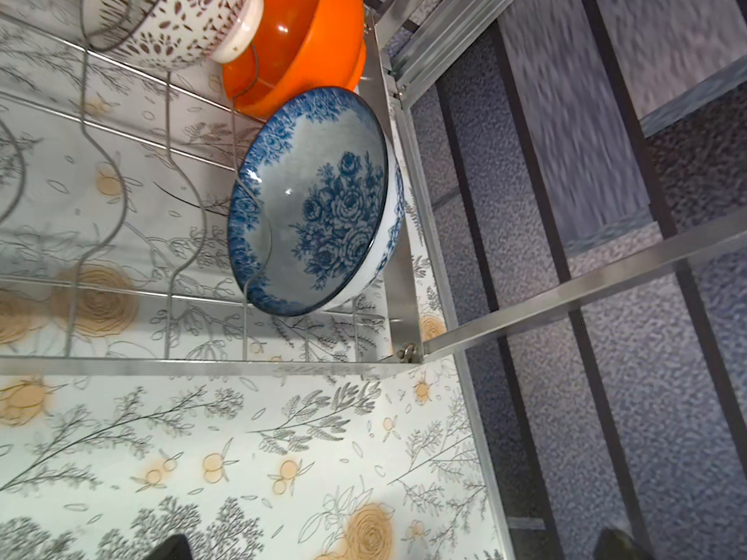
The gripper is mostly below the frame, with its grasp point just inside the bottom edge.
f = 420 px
Question: how far up or down should you move the gripper, in its own frame, to line up on the orange bowl at <308, 46>? In cm, please. No need to be exact.
Answer: up: 11 cm

Question: How far across, left or right, is the orange bowl at <308, 46> from the jaws? In cm, please. No need to be exact.
Answer: left: 5 cm

Question: Right or left: which way to slide the gripper toward the blue-white floral bowl at <316, 166>?
Answer: left

Question: Moving forward 9 cm along where it's aimed, does the hand stay short of the orange bowl at <308, 46>?
Answer: yes

Question: How far in front of the end effector tip, along its axis, is the blue-white floral bowl at <316, 166>? In cm, please. No need to be exact.
Answer: around 22 cm

